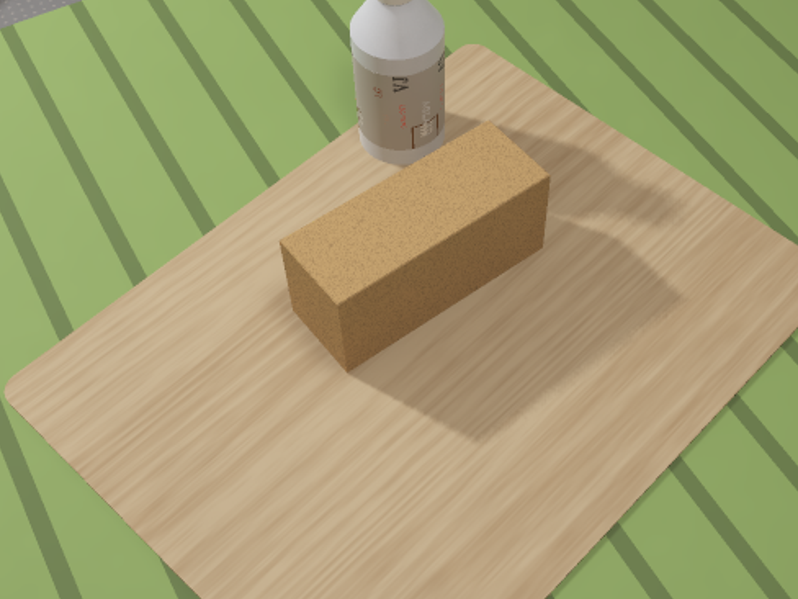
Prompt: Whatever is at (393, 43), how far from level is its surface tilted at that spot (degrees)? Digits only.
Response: 57

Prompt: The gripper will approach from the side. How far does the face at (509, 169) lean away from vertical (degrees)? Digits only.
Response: 90

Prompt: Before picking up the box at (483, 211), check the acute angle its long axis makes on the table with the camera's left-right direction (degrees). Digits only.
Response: 37

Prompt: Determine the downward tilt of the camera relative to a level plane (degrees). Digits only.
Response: 54

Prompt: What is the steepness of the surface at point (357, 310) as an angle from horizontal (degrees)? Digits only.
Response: 90

